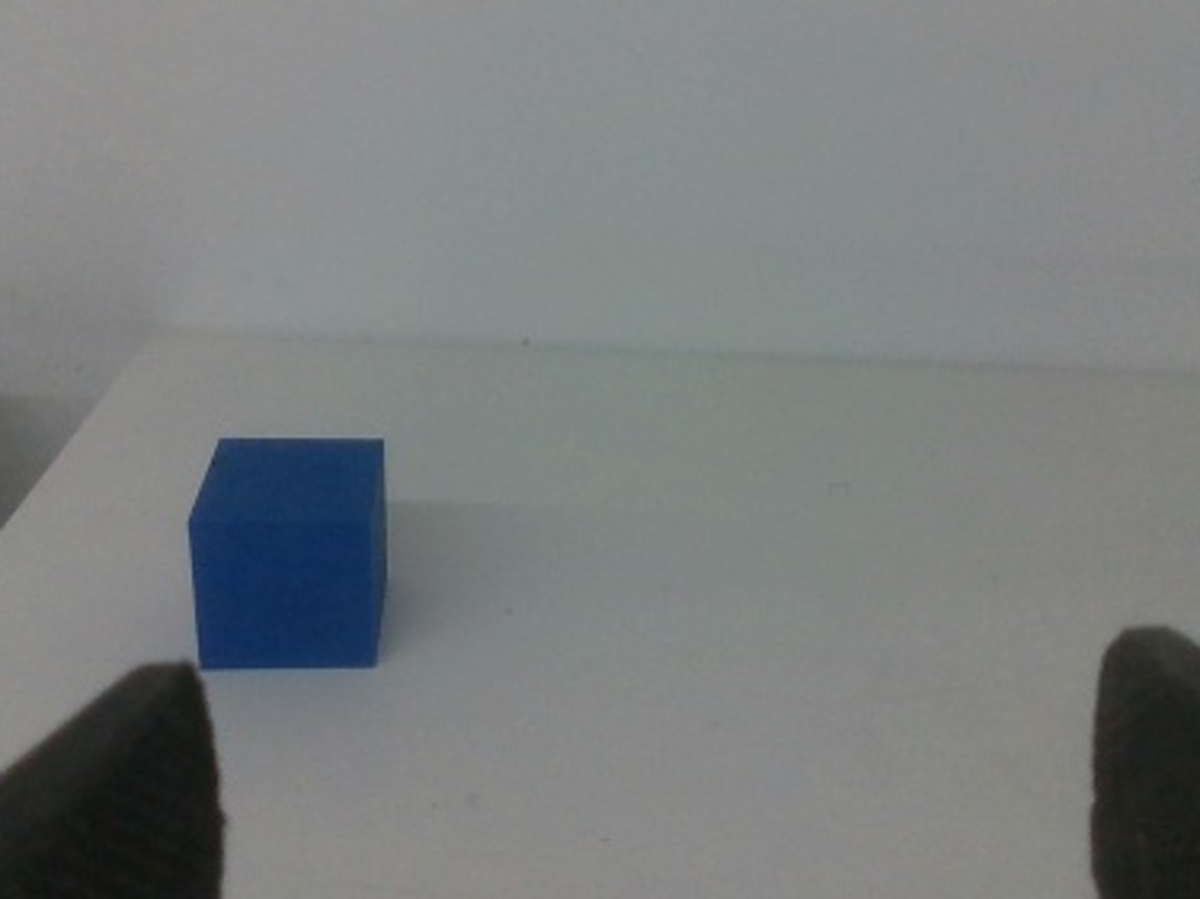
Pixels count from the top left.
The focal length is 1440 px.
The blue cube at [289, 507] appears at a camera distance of 16.5 inches.
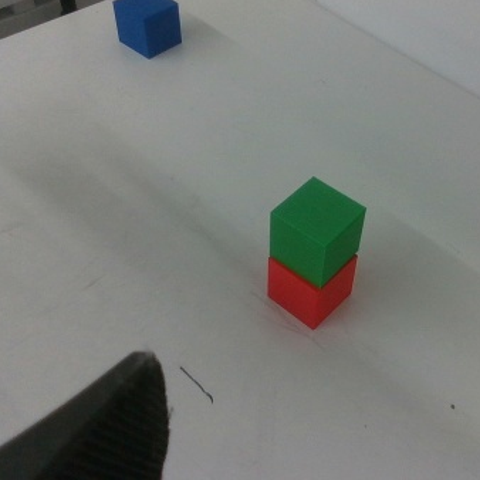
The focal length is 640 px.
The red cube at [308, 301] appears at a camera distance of 19.2 inches.
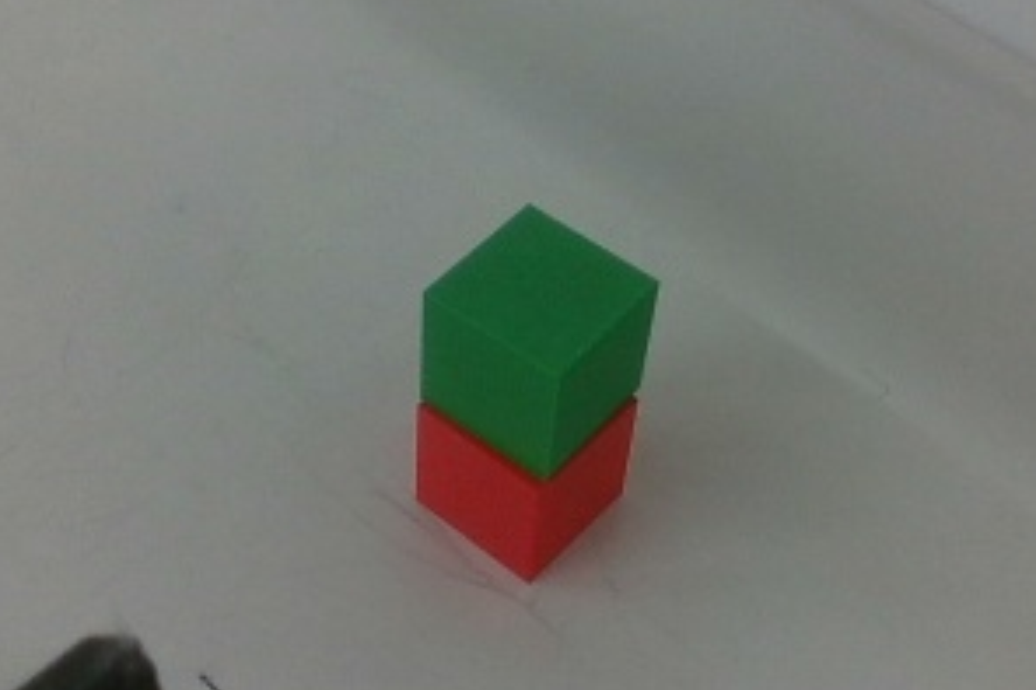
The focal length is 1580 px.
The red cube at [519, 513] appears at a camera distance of 19.2 inches.
